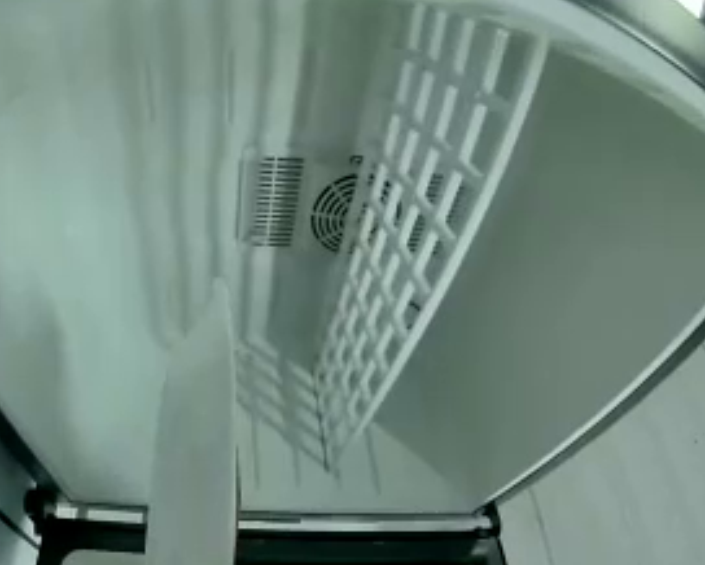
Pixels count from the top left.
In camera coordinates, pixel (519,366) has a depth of 363 millimeters.
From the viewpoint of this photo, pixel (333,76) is 308 millimeters away.
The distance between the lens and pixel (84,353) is 323 millimeters.
